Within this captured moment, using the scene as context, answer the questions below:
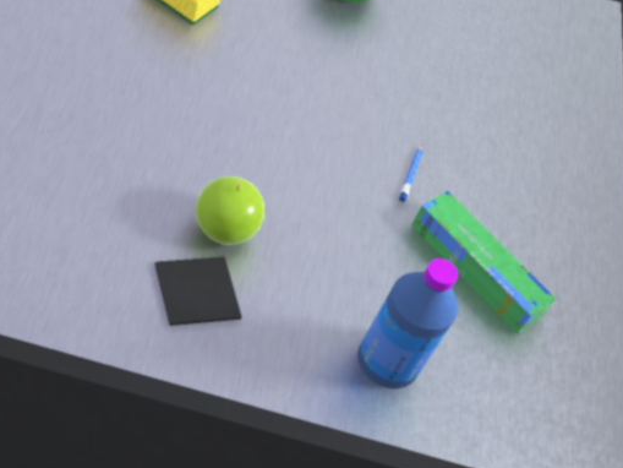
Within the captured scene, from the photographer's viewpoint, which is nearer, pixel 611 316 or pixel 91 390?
pixel 91 390

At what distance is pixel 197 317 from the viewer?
1.245m

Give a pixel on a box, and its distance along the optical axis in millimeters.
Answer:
[482, 261], 1355 millimeters

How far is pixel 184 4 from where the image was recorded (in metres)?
1.508

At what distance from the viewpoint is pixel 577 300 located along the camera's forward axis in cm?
141.1

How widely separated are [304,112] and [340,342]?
33.7cm

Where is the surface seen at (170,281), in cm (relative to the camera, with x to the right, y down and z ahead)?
(-15.1, 5.1, 126.4)

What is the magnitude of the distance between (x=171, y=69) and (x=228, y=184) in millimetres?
251

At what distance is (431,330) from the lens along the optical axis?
1.177m

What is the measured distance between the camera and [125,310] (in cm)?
123.2

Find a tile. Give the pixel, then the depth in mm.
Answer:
[197, 290], 1266 mm

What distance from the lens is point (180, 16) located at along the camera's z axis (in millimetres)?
1524

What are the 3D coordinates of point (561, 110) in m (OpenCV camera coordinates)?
(0.334, -0.165, 1.612)

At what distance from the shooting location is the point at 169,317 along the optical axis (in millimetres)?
1235

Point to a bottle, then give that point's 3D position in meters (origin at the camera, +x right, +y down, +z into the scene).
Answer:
[409,326], at (0.096, 0.091, 1.179)

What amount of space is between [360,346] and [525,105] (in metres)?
0.494

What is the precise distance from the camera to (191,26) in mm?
1522

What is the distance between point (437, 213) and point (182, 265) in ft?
1.010
